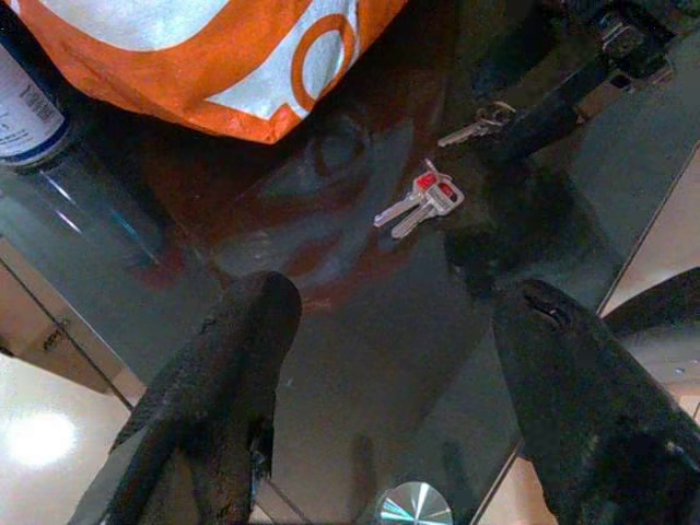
> What depth would a depth sensor at the camera report for the point at column 351, row 119? In m, please. Tell me briefly.
Approximately 0.309 m.
> Is the point at column 312, row 85 at less than 0.7 m from the camera?
yes
> Depth of the point at column 41, row 213 from the viewer? In m, please. Tell me briefly.
Maybe 0.313 m.
